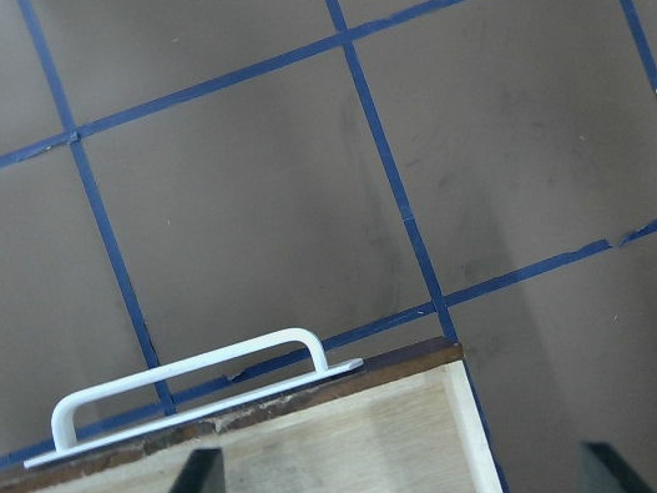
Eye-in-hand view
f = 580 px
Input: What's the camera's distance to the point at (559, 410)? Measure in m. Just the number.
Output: 0.486
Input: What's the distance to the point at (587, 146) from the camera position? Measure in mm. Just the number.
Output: 483
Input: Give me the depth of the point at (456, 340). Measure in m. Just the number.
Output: 0.488
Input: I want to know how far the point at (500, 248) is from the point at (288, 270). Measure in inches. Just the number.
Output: 7.2
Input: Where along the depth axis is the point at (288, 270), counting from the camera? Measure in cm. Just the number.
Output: 49.3
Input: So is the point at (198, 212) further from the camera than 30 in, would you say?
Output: no
